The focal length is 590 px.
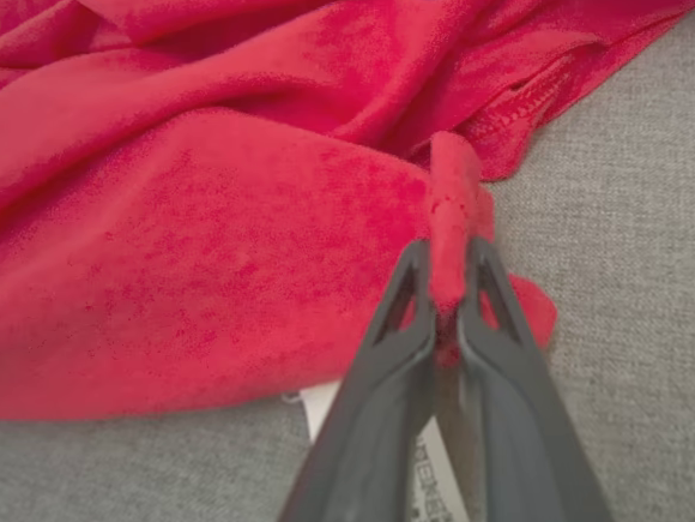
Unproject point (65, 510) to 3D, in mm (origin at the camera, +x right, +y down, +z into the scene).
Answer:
(-60, 54, 141)

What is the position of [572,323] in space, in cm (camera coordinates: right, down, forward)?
(4.7, 1.3, 11.7)

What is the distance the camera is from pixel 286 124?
0.455 feet

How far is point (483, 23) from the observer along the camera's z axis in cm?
14.5

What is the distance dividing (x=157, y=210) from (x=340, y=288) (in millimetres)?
45

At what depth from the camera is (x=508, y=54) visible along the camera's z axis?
0.483 ft

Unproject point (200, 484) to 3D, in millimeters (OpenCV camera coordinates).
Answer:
(-30, 46, 131)

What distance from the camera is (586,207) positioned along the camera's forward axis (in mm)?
131

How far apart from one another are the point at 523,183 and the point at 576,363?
0.166 ft

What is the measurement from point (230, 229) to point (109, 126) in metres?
0.040

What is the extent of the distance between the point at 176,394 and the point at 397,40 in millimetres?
96

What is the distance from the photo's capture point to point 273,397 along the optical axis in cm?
13.6

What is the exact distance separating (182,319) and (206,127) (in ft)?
0.143

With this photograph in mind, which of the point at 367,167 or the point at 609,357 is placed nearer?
the point at 609,357

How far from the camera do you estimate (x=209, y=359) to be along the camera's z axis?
0.448 ft

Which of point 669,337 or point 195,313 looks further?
point 195,313

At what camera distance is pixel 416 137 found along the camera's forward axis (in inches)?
5.90

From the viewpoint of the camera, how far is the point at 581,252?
12.5 centimetres

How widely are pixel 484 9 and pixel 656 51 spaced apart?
56mm

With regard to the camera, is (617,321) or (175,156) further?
(175,156)

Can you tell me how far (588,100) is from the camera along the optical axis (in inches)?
5.99
